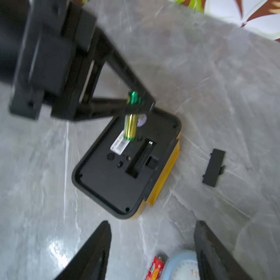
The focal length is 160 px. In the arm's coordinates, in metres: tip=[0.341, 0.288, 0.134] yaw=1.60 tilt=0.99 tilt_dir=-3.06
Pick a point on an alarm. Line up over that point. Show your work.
Alarm: pixel (105, 184)
Spot straight below the gripper: (159, 233)
Error right in the image ≈ -0.067 m
Error up in the image ≈ 0.049 m
Image right, in the arm's axes = (cos(yaw), sin(yaw)) = (cos(1.60), sin(1.60)) = (-0.029, 1.000)
Image up, in the arm's axes = (-sin(yaw), cos(yaw)) = (-1.000, -0.029)
Move = error right * image right + error up * image up = -0.067 * (-0.029, 1.000) + 0.049 * (-1.000, -0.029) = (-0.047, -0.068) m
New position = tip + move = (0.341, 0.288) + (-0.047, -0.068) = (0.294, 0.220) m
Length of the move = sqrt((-0.047)^2 + (-0.068)^2) = 0.083 m
Lined up before the move (within 0.02 m)? 0.083 >= 0.02, so no
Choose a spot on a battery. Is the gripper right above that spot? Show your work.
Battery: pixel (130, 125)
Spot straight below the gripper: (159, 233)
Error right in the image ≈ -0.025 m
Error up in the image ≈ 0.092 m
Image right, in the arm's axes = (cos(yaw), sin(yaw)) = (cos(1.60), sin(1.60)) = (-0.029, 1.000)
Image up, in the arm's axes = (-sin(yaw), cos(yaw)) = (-1.000, -0.029)
Move = error right * image right + error up * image up = -0.025 * (-0.029, 1.000) + 0.092 * (-1.000, -0.029) = (-0.091, -0.028) m
New position = tip + move = (0.341, 0.288) + (-0.091, -0.028) = (0.250, 0.260) m
Length of the move = sqrt((-0.091)^2 + (-0.028)^2) = 0.095 m
Lined up (within 0.02 m)? 0.095 >= 0.02, so no
